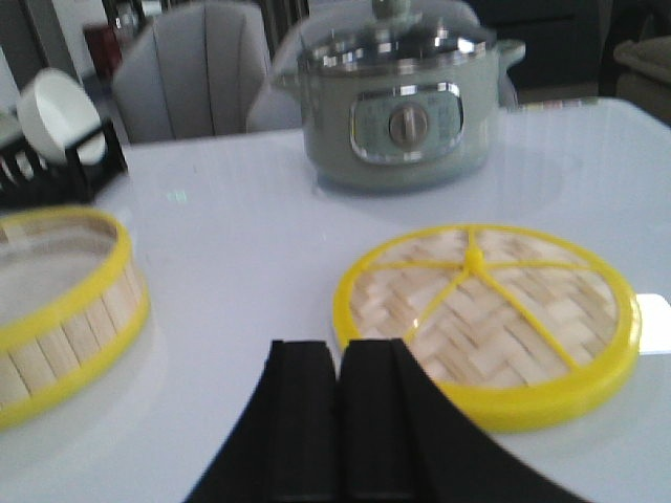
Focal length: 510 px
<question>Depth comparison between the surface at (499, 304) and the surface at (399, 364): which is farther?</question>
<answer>the surface at (499, 304)</answer>
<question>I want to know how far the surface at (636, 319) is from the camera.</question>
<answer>0.347m</answer>
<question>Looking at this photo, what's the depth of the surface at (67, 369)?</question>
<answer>0.377m</answer>
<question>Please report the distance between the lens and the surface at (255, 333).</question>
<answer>0.417m</answer>
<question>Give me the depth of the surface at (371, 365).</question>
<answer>0.104m</answer>
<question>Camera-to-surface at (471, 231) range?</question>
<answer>0.466m</answer>
